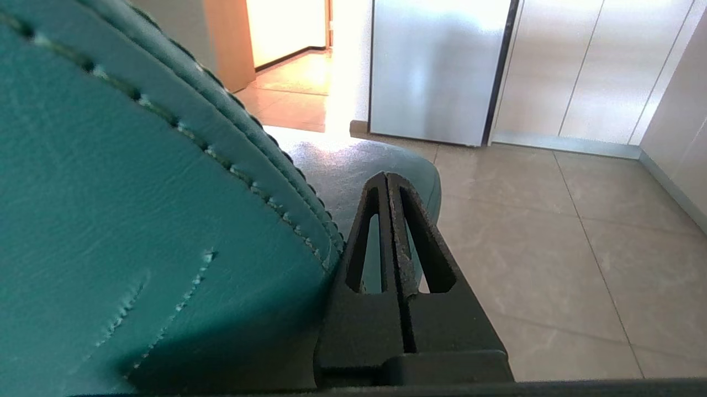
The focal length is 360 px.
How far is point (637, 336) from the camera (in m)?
0.944
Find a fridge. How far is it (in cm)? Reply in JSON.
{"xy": [440, 39], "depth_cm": 169.4}
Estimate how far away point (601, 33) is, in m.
1.556
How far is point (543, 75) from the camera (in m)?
1.711
